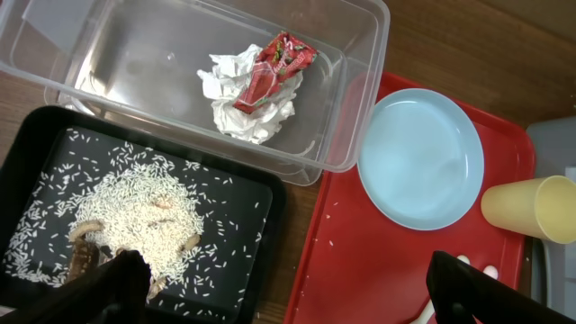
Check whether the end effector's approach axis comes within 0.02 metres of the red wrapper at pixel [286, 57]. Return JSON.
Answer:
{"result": false}
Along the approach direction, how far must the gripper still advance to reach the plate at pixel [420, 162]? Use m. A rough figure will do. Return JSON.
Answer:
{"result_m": 0.28}
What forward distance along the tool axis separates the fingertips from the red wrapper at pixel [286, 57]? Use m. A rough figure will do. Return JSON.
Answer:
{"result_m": 0.30}
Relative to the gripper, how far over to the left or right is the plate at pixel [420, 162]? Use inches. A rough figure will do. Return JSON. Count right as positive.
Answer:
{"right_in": 7}
